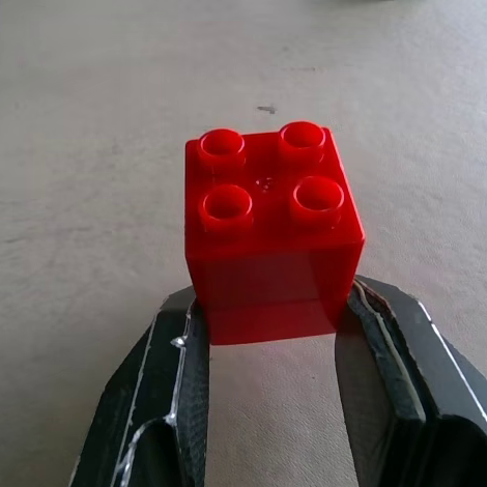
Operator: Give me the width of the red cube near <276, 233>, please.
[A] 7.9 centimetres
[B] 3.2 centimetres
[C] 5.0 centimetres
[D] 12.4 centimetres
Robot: B
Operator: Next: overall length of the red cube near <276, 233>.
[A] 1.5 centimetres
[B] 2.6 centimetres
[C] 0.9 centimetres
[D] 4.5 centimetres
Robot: D
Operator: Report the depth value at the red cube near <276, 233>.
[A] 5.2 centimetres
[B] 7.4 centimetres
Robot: B
